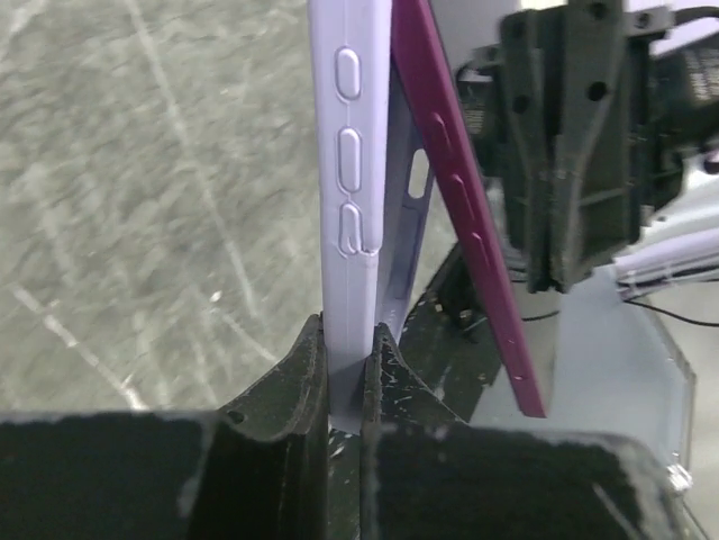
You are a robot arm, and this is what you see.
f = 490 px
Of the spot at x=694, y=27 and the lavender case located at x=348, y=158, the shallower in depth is the lavender case located at x=348, y=158.
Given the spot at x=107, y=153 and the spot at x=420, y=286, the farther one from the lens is the spot at x=420, y=286.
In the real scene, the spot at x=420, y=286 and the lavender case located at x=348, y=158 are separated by 398 mm, point to point.
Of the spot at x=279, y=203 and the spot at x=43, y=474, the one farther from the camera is the spot at x=279, y=203.
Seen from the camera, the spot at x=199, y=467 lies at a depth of 33 mm.
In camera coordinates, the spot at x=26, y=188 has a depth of 290 mm.
